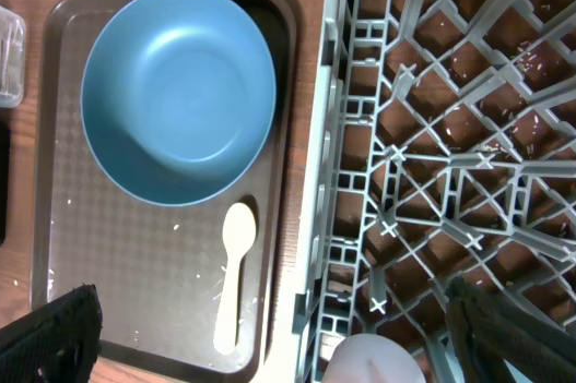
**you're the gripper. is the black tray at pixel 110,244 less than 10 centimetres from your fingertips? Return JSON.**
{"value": false}

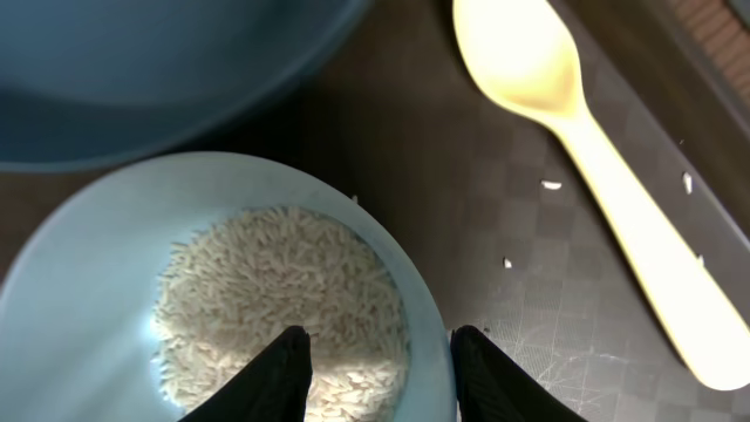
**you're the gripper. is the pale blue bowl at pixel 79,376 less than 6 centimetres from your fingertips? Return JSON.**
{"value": false}

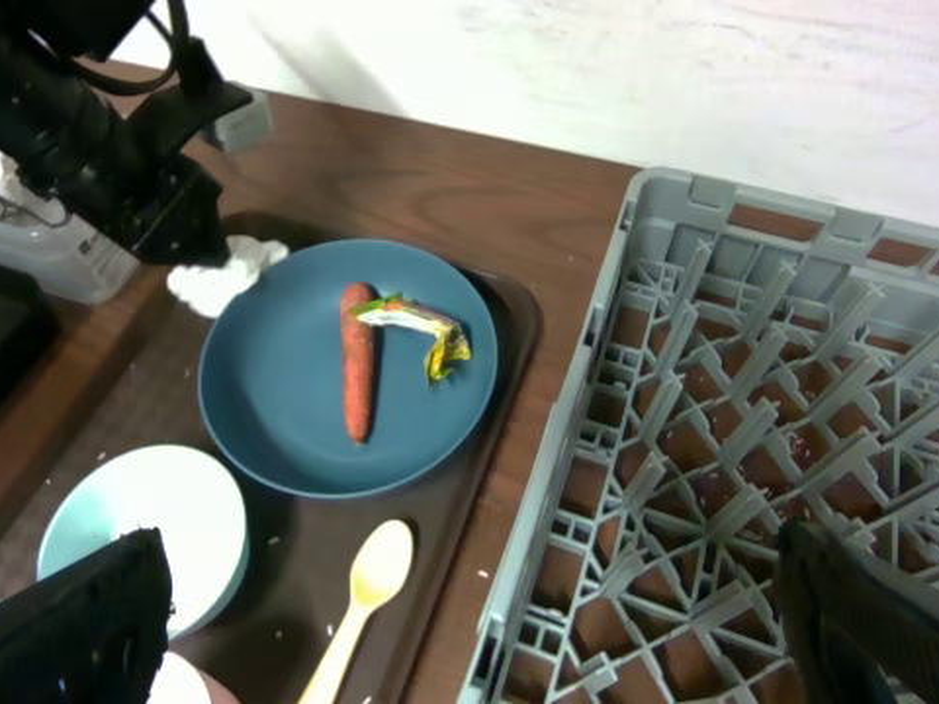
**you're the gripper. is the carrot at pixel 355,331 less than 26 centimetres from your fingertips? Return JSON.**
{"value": false}

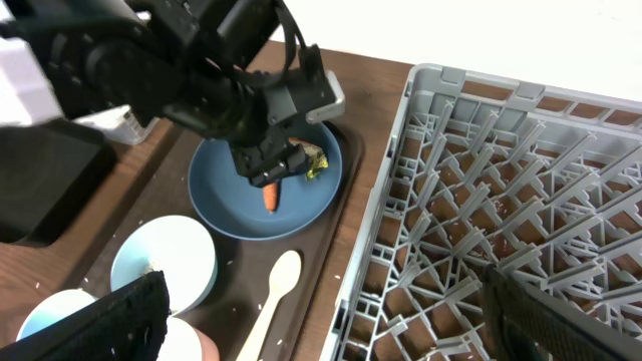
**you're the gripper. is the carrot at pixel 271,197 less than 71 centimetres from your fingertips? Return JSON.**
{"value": true}

